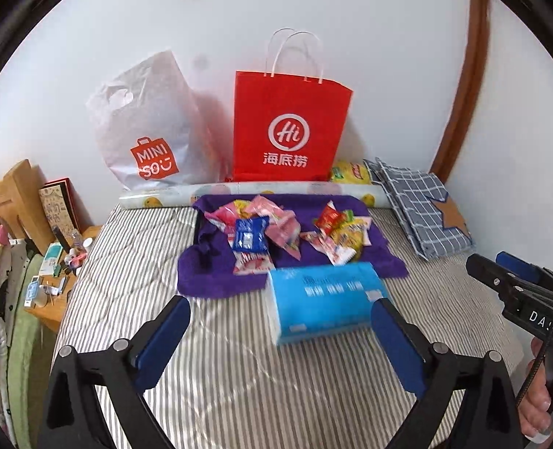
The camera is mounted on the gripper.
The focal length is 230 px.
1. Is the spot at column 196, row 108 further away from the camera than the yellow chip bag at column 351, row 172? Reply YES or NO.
NO.
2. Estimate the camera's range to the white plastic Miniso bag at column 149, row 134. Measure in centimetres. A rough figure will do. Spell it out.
Thirty-five centimetres.
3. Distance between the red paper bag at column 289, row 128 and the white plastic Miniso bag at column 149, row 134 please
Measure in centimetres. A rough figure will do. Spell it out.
Twenty-eight centimetres.
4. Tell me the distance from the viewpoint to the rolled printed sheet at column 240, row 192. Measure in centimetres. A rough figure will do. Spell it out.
Forty-five centimetres.
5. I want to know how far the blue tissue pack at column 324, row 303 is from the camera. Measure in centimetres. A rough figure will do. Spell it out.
Twenty-five centimetres.
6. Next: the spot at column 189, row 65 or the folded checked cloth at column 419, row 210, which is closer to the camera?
The spot at column 189, row 65.
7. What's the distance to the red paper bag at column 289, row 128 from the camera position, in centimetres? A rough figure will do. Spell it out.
Forty-four centimetres.
